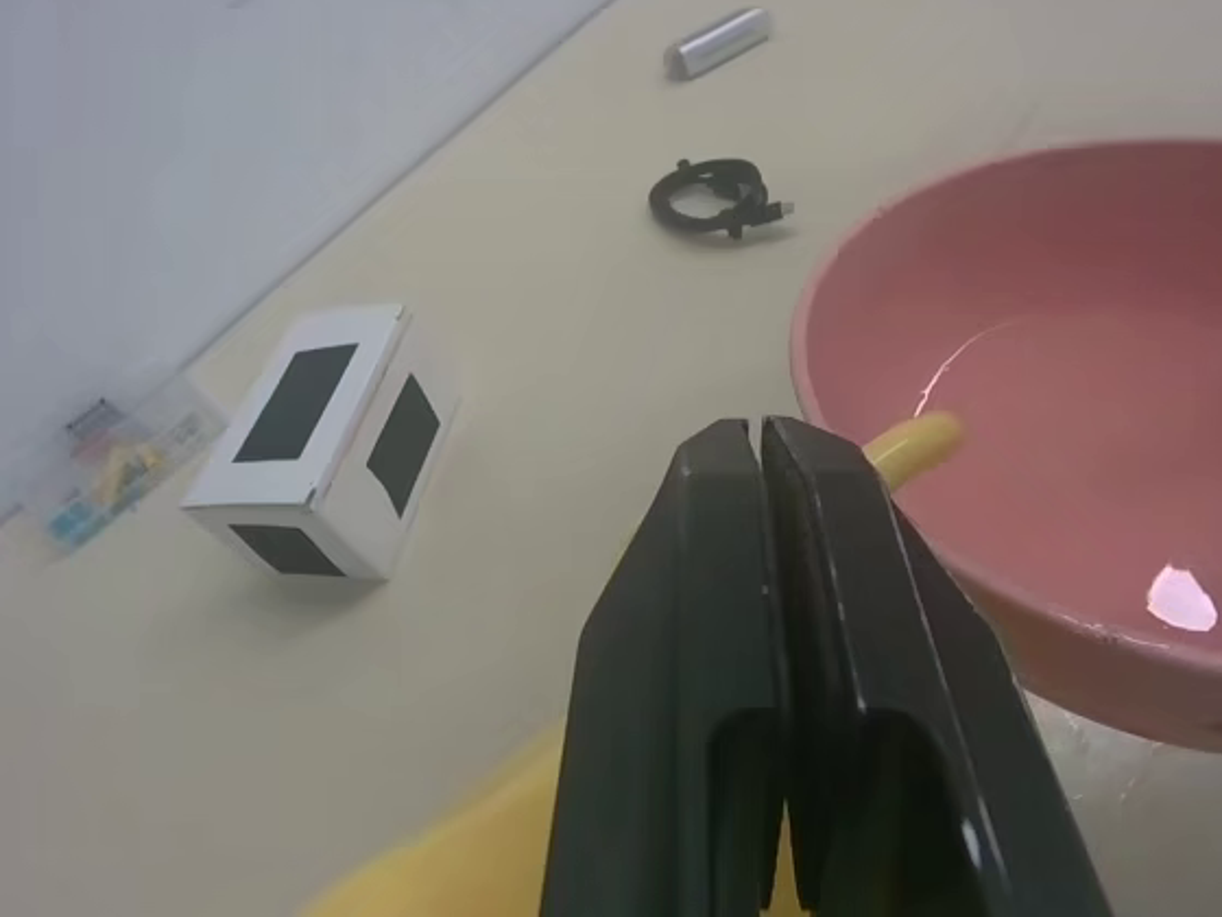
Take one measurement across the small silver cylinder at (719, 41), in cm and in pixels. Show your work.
Actual size ≈ 8.3 cm
Endpoints: (668, 70), (768, 15)
Size in pixels = √((768 - 668)² + (70 - 15)²) = 114 px
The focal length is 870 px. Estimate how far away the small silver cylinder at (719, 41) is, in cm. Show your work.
Depth = focal length · actual size / size in pixels = 870 · 8.3 / 114 = 63.3 cm
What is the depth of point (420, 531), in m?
0.418
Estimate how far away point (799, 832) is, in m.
0.064
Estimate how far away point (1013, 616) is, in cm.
12.7
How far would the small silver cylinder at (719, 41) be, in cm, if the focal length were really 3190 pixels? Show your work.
Depth = focal length · actual size / size in pixels = 3190 · 8.3 / 114 = 232.3 cm
